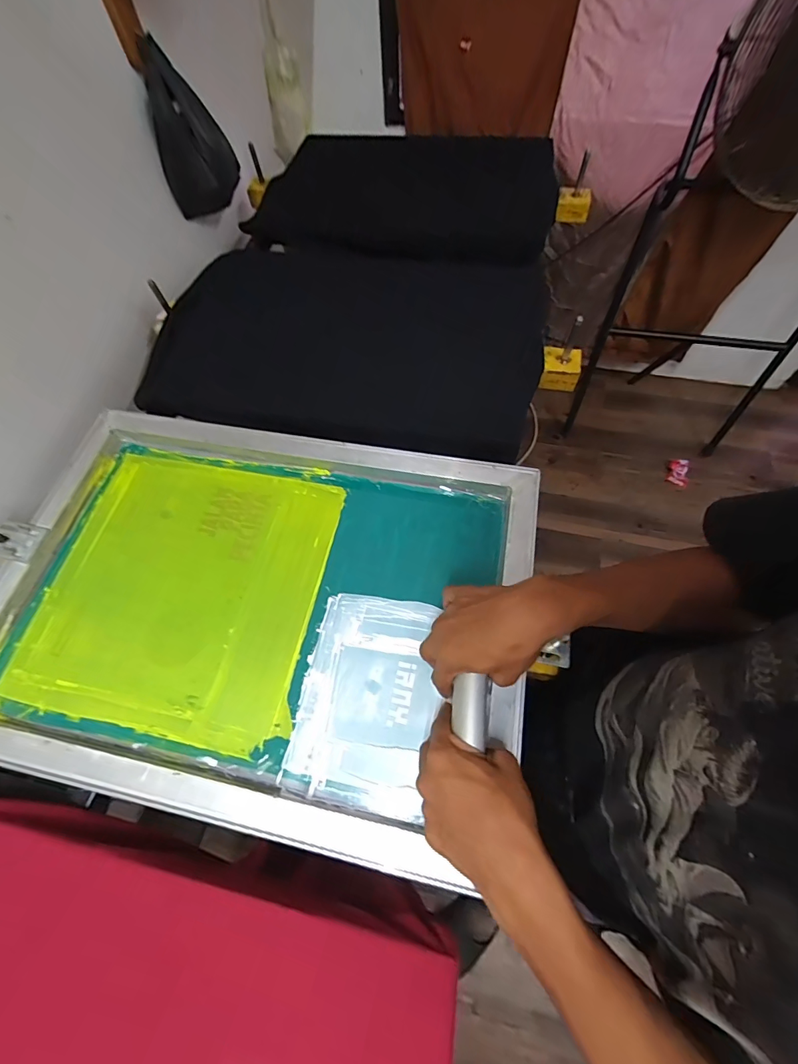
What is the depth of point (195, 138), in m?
0.783
